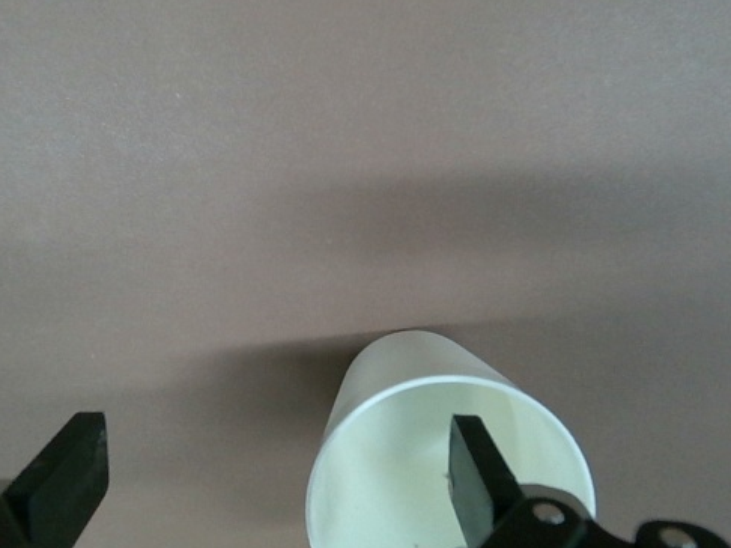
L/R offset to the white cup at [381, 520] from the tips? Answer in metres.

right: 0.033 m

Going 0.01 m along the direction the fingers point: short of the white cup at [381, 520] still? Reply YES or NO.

YES

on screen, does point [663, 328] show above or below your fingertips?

above

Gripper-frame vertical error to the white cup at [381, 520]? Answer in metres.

down: 0.040 m

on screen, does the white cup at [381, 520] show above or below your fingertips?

below

